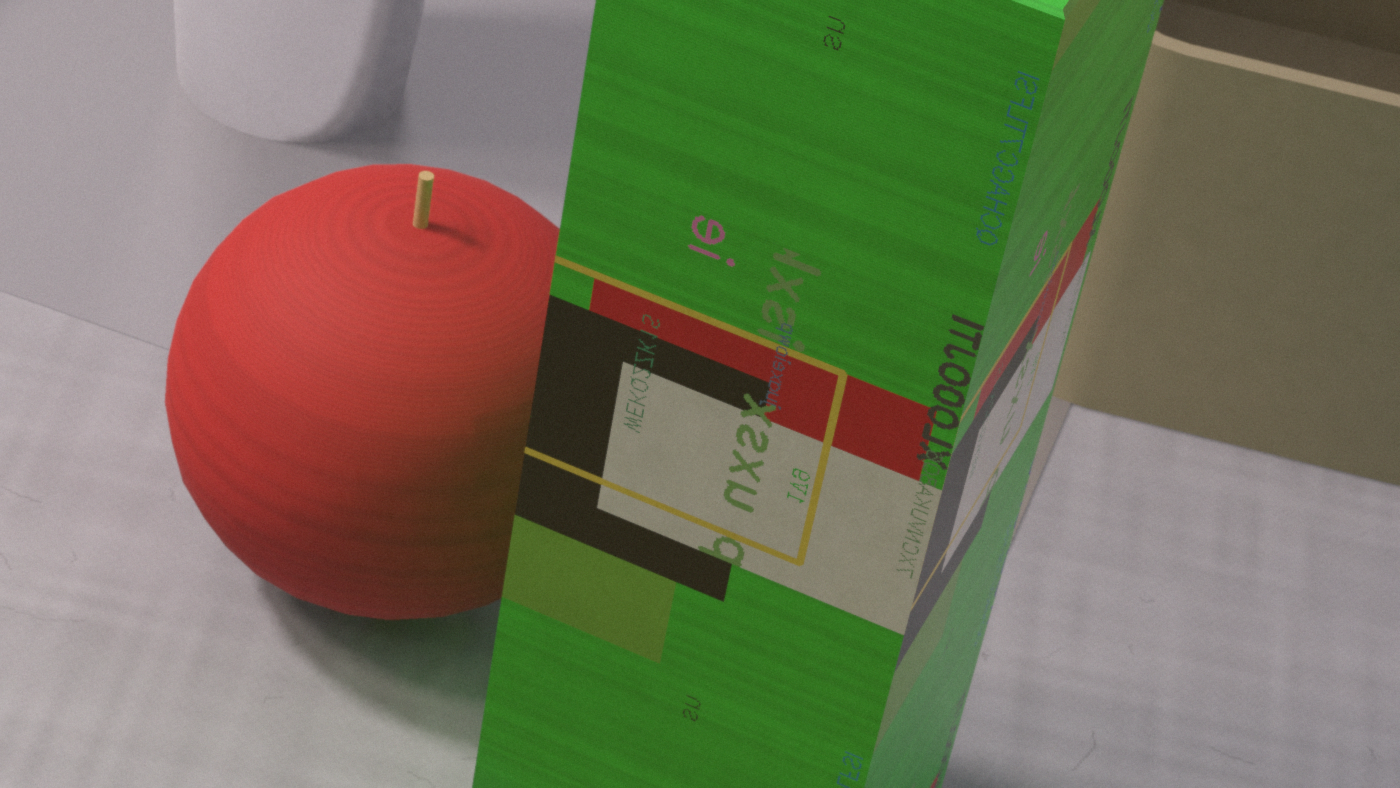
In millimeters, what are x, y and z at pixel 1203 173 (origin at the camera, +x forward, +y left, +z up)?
(653, -94, 41)

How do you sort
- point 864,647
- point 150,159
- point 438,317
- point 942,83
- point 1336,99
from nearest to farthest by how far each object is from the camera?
point 942,83
point 864,647
point 438,317
point 1336,99
point 150,159

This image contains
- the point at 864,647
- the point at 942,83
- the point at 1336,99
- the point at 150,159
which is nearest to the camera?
the point at 942,83

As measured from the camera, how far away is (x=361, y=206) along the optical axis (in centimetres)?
58.8

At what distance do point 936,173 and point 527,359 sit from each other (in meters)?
0.14

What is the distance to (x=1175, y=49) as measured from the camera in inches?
25.16

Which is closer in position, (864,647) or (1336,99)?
(864,647)

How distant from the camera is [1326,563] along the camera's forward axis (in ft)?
2.19

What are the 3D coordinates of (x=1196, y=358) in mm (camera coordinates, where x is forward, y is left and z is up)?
(680, -96, 7)

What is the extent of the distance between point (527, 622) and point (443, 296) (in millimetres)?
71

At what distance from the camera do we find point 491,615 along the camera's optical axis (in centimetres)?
62.4

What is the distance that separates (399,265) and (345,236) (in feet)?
0.04

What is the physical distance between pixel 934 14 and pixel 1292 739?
235mm

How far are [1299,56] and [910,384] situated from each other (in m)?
0.35

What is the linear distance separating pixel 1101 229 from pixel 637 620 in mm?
184

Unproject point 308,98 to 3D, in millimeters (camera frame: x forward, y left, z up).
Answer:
(712, 79, 60)

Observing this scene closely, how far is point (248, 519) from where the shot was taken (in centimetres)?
58.4

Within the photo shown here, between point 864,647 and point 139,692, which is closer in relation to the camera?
point 864,647

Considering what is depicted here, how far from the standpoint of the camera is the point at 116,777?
581 millimetres

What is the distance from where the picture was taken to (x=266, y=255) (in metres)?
0.58

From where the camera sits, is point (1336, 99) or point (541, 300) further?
point (1336, 99)

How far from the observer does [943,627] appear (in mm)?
533

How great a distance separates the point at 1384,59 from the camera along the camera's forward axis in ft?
2.62
